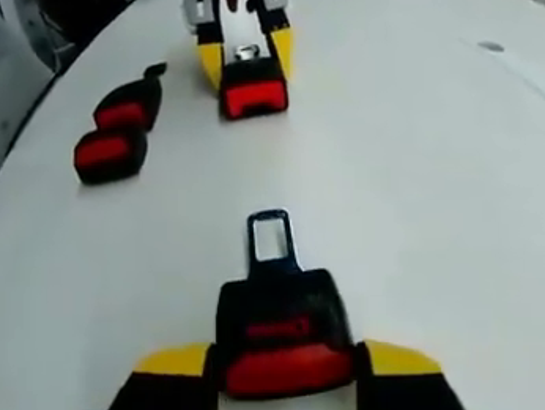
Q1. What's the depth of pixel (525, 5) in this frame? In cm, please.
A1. 55

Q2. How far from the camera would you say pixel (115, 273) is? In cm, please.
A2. 17

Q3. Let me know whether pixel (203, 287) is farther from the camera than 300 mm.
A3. No.

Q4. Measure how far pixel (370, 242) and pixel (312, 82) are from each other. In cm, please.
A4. 18

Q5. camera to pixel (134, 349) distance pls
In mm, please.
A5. 136

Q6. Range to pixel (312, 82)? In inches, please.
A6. 11

